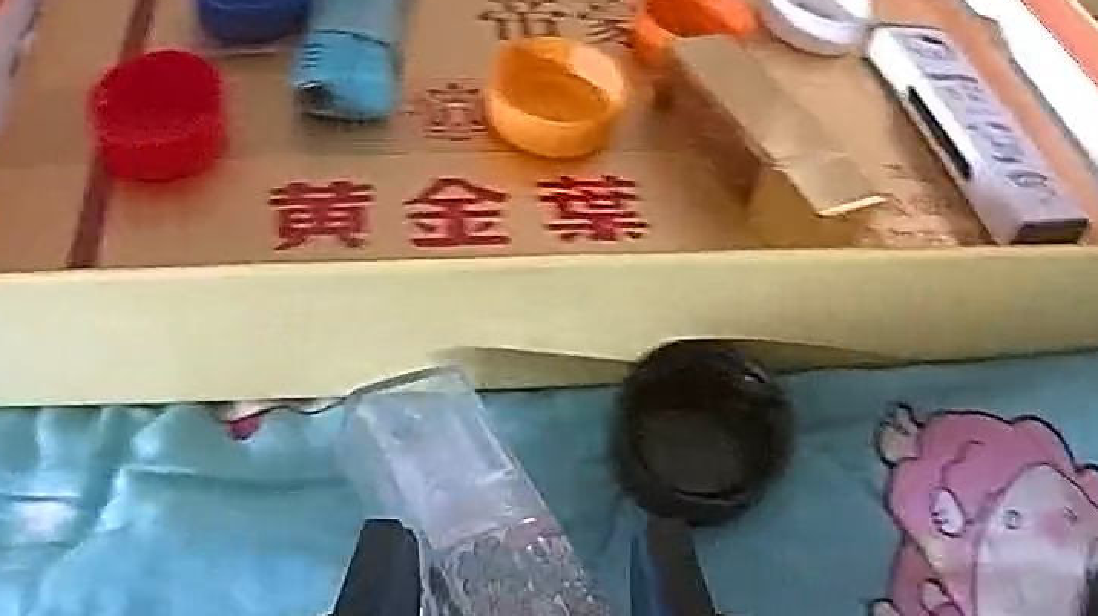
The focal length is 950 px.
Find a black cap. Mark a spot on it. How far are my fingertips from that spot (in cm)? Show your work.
Where the fingertips would meet: at (531, 553), depth ≈ 13.1 cm
Black cap: at (706, 428), depth ≈ 15.8 cm
Forward = object depth - fingertip depth = 15.8 - 13.1 = 2.7 cm
Right of the fingertips ≈ 2.9 cm
Down from the fingertips ≈ -1.4 cm
Total distance = √(forward² + right² + down²) = √(2.7² + 2.9² + (-1.4)²) = 4.2 cm
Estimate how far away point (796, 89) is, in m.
0.236
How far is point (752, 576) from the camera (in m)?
0.146
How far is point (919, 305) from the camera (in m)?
0.163
